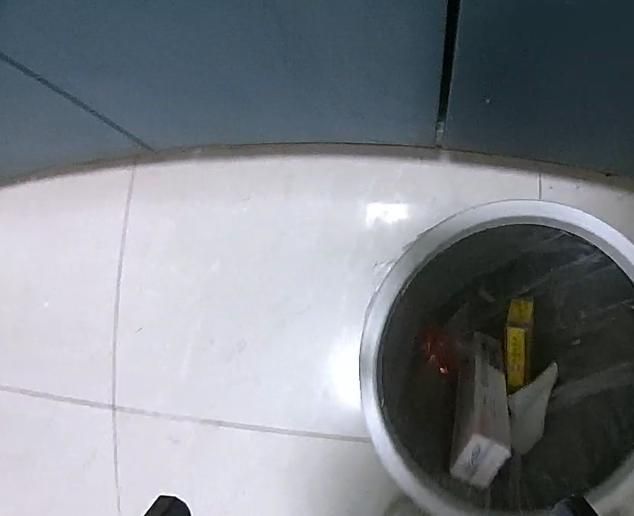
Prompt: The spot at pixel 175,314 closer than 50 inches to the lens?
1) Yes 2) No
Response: 1) Yes

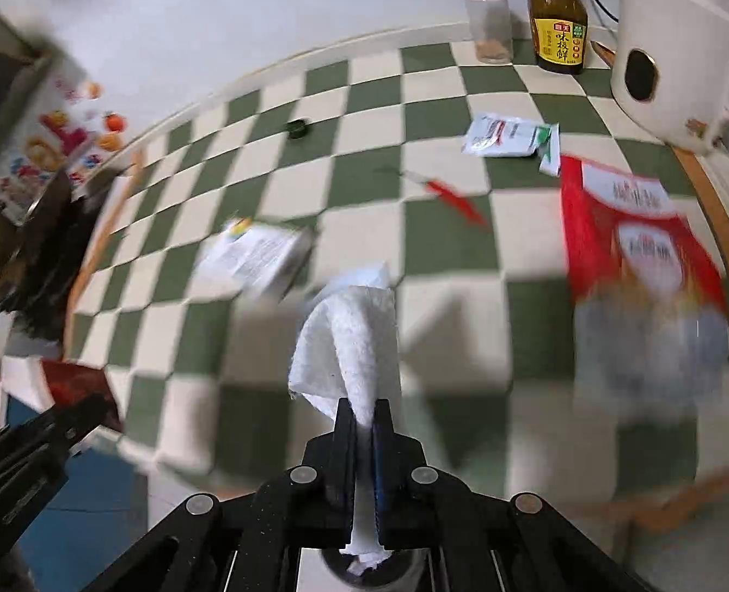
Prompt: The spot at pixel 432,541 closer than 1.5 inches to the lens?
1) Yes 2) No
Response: 2) No

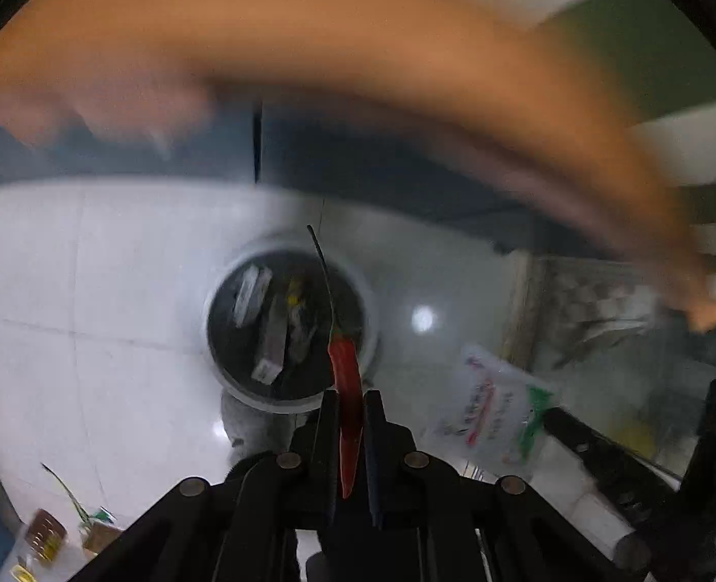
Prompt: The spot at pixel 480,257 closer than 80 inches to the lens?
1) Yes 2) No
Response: 1) Yes

